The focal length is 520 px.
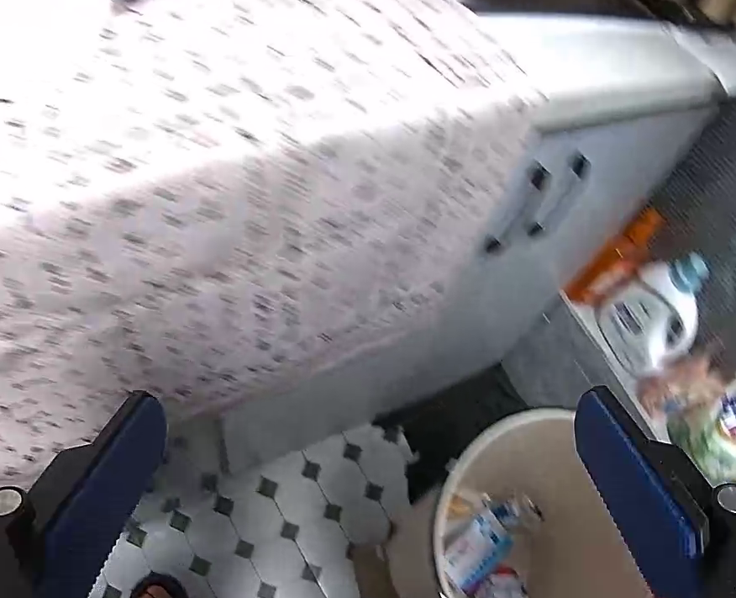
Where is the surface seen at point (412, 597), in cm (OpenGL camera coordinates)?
(4.6, -31.6, -47.9)

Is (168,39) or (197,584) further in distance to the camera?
(197,584)

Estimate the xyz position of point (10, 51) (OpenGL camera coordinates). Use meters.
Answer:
(-0.220, 0.144, -0.233)

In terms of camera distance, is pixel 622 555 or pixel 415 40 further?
pixel 622 555

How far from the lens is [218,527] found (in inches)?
37.46

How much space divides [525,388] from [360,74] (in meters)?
1.000

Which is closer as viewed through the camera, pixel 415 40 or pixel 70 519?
pixel 70 519

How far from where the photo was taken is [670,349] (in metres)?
0.812

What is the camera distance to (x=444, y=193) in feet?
1.130

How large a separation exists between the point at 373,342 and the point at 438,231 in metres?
0.162

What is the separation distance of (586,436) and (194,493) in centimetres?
102.8

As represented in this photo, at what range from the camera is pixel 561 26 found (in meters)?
0.377

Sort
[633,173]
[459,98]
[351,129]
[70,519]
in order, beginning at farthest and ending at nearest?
1. [633,173]
2. [459,98]
3. [351,129]
4. [70,519]

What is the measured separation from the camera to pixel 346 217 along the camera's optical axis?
30.8 centimetres

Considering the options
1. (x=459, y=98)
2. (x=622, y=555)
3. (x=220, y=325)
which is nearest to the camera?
(x=459, y=98)

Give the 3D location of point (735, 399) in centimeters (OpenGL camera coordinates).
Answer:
(61.8, -18.7, -70.4)

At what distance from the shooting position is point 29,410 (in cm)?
29.5

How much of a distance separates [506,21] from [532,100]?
3.84 inches

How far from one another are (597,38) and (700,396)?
676mm

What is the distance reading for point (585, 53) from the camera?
363mm

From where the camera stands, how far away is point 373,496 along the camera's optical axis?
1.056 meters

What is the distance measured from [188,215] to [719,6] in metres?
0.590

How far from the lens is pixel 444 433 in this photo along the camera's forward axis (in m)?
1.105
